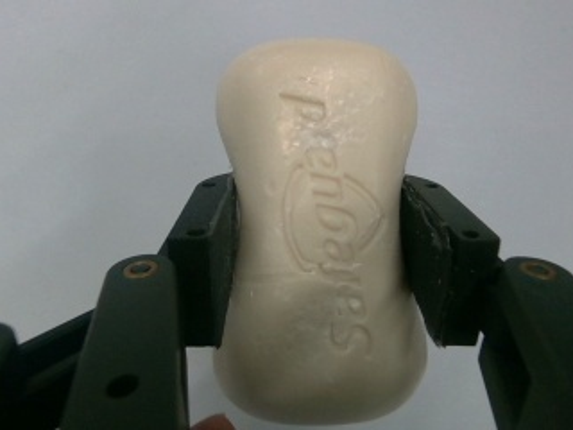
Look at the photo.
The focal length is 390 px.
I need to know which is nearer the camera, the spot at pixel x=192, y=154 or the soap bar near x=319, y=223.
The soap bar near x=319, y=223.
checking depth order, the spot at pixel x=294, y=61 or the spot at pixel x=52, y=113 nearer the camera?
The spot at pixel x=294, y=61.
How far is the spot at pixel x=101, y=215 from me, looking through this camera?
6.5 in.
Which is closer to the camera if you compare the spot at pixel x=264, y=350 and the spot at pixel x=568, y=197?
The spot at pixel x=264, y=350.
